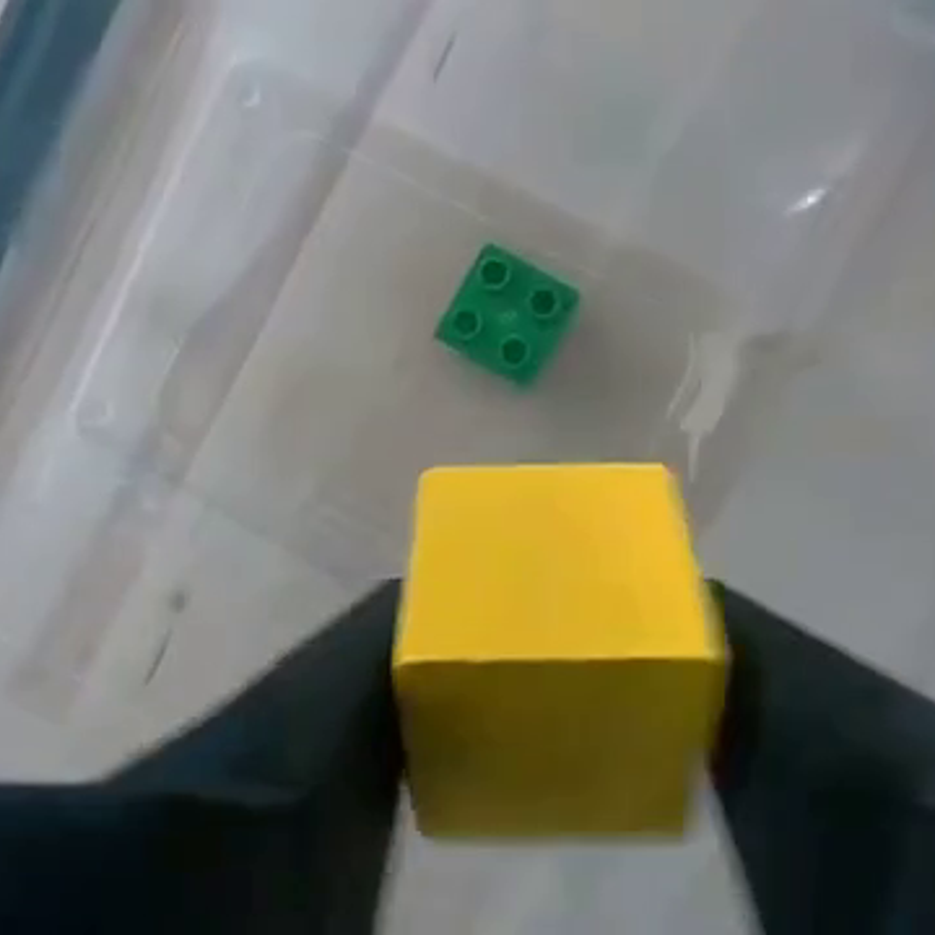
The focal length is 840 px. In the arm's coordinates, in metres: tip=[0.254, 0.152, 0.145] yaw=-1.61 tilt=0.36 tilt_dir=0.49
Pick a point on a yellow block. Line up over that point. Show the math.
Yellow block: at (559, 637)
Going straight down, the gripper lands at: (558, 621)
Offset right in the image ≈ 0.004 m
Offset up in the image ≈ 0.004 m
Image right, in the arm's axes = (cos(yaw), sin(yaw)) = (cos(-1.61), sin(-1.61)) = (-0.039, -0.999)
Image up, in the arm's axes = (-sin(yaw), cos(yaw)) = (0.999, -0.039)
Move = offset right × image right + offset up × image up = 0.004 × (-0.039, -0.999) + 0.004 × (0.999, -0.039) = (0.004, -0.004) m
Target = tip + move = (0.254, 0.152) + (0.004, -0.004) = (0.258, 0.148) m
Length of the move = √(0.004² + (-0.004)²) = 0.006 m
Lined up before the move (within 0.02 m)? 0.006 < 0.02, so yes
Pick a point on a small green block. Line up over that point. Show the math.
Small green block: at (507, 310)
Going straight down, the gripper lands at: (558, 621)
Offset right in the image ≈ -0.029 m
Offset up in the image ≈ 0.062 m
Image right, in the arm's axes = (cos(yaw), sin(yaw)) = (cos(-1.61), sin(-1.61)) = (-0.039, -0.999)
Image up, in the arm's axes = (-sin(yaw), cos(yaw)) = (0.999, -0.039)
Move = offset right × image right + offset up × image up = -0.029 × (-0.039, -0.999) + 0.062 × (0.999, -0.039) = (0.063, 0.027) m
Target = tip + move = (0.254, 0.152) + (0.063, 0.027) = (0.317, 0.179) m
Length of the move = √(0.063² + 0.027²) = 0.069 m
Lined up before the move (within 0.02 m)? 0.069 ≥ 0.02, so no
